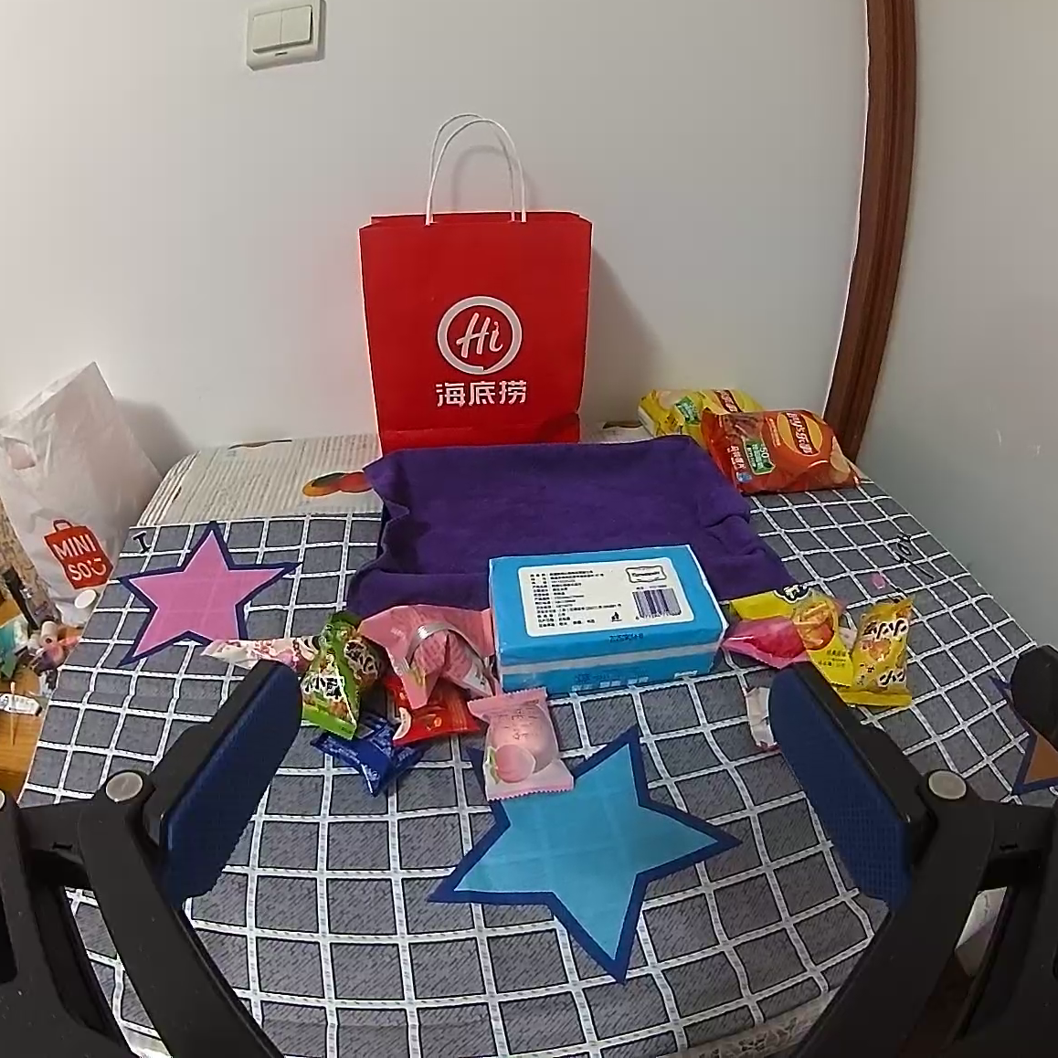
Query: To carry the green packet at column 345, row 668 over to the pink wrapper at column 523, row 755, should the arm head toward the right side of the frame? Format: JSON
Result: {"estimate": "yes"}
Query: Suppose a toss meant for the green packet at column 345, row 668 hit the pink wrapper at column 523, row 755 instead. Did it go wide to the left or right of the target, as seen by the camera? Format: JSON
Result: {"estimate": "right"}
